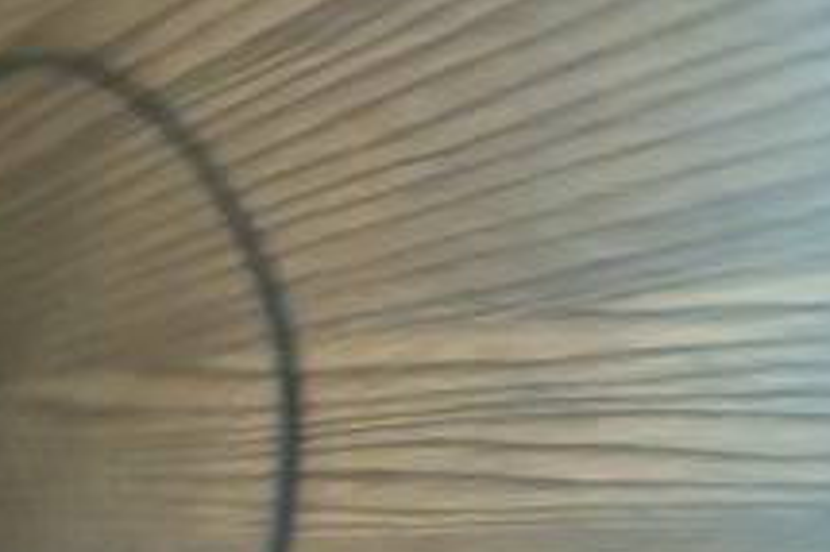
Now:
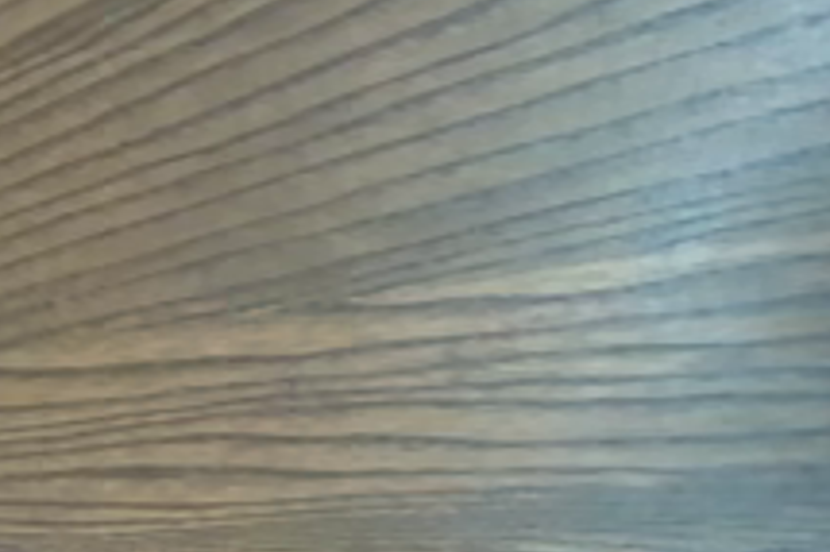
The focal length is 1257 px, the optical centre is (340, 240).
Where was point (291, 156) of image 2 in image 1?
[532, 158]
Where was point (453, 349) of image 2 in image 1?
[705, 358]
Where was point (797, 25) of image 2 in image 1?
out of view
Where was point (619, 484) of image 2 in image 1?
out of view
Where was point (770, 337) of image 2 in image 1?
out of view
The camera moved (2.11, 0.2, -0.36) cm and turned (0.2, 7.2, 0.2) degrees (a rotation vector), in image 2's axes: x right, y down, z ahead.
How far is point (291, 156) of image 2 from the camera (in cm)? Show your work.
In image 1: (532, 158)
Lens distortion: small
Without the rotation = (532, 158) rotated by (-0.2, -7.2, -0.2) degrees = (372, 163)
Parallax in x = 372 − 291 = 81 px
Pixels from centre = 372 − 340 = 32 px
Depth = (focal length × move right − pixels from centre × move ahead) / parallax = (1257 × 2.11 − 32 × (-0.36)) / 81 = (2652.27 − (-11.52)) / 81 = 2663.79 / 81 = 32.9 cm
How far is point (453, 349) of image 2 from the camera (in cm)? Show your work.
In image 1: (705, 358)
Lens distortion: small
Without the rotation = (705, 358) rotated by (-0.2, -7.2, -0.2) degrees = (539, 358)
Parallax in x = 539 − 453 = 86 px
Pixels from centre = 539 − 340 = 199 px
Depth = (focal length × move right − pixels from centre × move ahead) / parallax = (1257 × 2.11 − 199 × (-0.36)) / 86 = (2652.27 − (-71.64)) / 86 = 2723.91 / 86 = 31.7 cm
